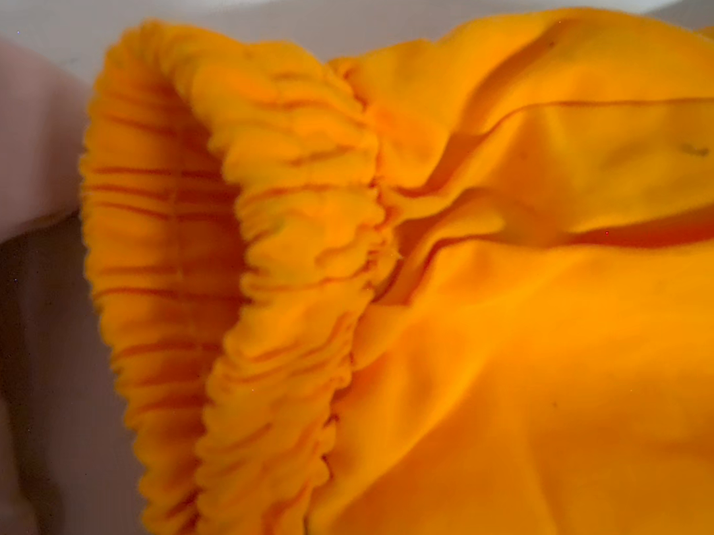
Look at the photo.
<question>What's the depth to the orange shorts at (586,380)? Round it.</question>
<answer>10 cm from the camera.</answer>
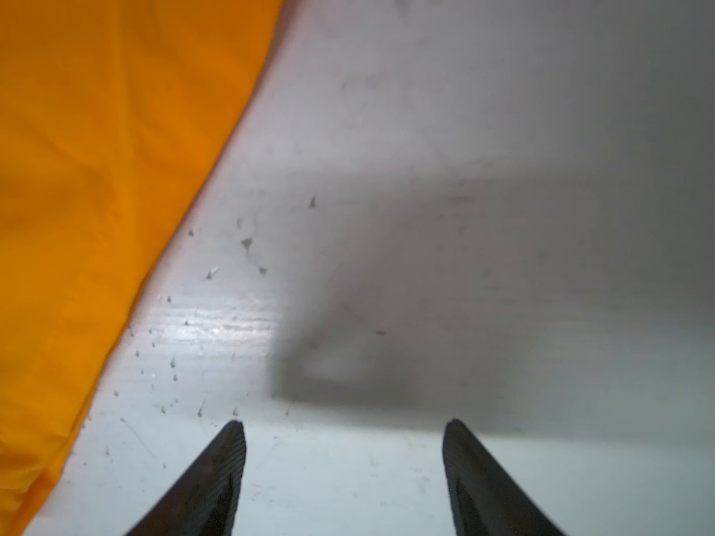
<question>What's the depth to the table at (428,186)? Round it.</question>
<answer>9 cm from the camera.</answer>
